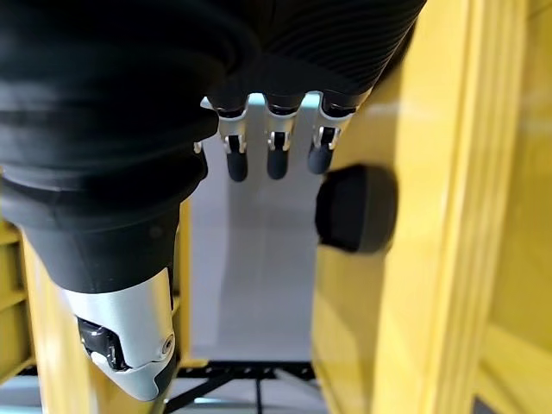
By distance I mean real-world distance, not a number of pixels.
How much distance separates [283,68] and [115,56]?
4.8 cm

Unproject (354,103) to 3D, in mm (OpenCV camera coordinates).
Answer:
(38, -48, 113)

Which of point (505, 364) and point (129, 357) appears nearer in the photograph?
point (129, 357)

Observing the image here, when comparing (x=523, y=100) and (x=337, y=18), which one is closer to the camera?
(x=337, y=18)

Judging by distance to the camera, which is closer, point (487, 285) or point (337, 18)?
point (337, 18)

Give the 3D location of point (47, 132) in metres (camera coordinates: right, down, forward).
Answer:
(-0.036, -0.015, 0.046)

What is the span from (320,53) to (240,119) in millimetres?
91

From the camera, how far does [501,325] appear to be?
0.220 metres

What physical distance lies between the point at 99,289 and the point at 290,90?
80 mm

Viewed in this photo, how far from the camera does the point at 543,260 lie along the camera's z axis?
0.195m

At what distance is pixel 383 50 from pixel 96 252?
0.299 ft

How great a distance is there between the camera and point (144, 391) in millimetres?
89

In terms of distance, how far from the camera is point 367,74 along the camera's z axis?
8.3cm

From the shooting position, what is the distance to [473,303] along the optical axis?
0.217 meters

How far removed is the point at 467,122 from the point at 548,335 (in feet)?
0.541

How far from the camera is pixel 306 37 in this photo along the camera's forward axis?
0.068m

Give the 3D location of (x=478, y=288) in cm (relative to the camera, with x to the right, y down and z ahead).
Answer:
(17.0, 5.4, 21.6)

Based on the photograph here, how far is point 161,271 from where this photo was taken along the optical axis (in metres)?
0.077

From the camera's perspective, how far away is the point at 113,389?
0.225 m

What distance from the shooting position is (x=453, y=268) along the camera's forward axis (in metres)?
0.215

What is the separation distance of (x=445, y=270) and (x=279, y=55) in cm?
22.0
